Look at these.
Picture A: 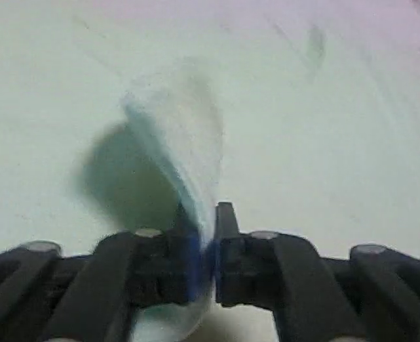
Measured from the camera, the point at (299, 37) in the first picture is 26.2 centimetres away.
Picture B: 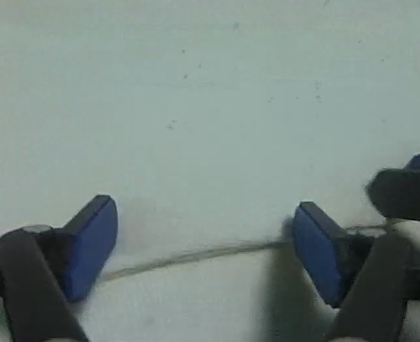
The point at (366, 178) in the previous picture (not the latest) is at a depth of 21.2 centimetres.
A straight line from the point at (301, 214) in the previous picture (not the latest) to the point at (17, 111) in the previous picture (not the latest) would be 11.3 centimetres long.
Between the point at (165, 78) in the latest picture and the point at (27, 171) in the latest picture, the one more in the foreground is the point at (27, 171) in the latest picture.
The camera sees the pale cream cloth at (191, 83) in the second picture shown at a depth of 19.4 centimetres.
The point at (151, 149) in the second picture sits 17.1 centimetres from the camera.
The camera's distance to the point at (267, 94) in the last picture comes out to 19.8 centimetres.
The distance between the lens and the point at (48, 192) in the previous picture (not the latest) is 15.2 centimetres.
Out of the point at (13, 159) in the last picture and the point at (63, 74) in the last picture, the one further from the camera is the point at (63, 74) in the last picture.
